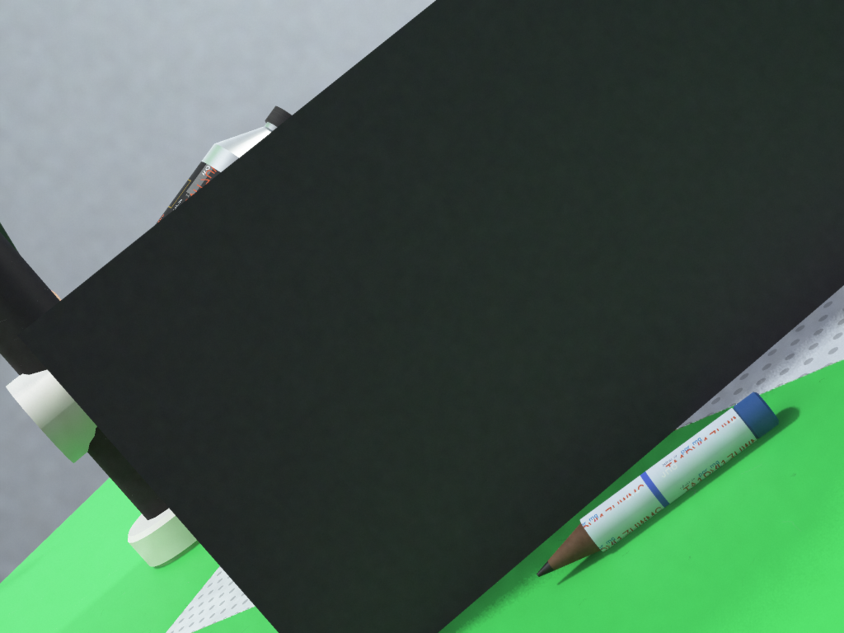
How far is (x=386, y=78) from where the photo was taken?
553 mm

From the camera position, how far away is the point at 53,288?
3.976 m

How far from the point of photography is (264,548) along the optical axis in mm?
561

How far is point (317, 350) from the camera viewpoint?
55.8 centimetres

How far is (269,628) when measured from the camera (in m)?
0.744

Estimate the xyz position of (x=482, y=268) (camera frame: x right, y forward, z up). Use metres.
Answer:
(0.027, 0.568, 0.021)

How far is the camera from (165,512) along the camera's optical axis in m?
1.052

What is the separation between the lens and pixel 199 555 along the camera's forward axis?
1010 mm

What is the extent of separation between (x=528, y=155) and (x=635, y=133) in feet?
0.165

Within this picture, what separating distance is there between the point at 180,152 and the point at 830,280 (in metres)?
3.178

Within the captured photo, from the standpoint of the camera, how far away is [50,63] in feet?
11.873

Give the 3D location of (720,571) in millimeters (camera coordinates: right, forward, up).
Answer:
(107, 459, -92)

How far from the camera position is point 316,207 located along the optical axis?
55.2cm

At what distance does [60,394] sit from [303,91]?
98.03 inches

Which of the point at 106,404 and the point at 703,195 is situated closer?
the point at 106,404

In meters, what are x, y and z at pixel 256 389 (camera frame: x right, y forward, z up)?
(-0.072, 0.554, -0.032)

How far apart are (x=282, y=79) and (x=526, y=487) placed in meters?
2.963

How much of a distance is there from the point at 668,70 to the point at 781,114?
58 mm

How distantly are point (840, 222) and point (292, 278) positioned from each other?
0.841ft
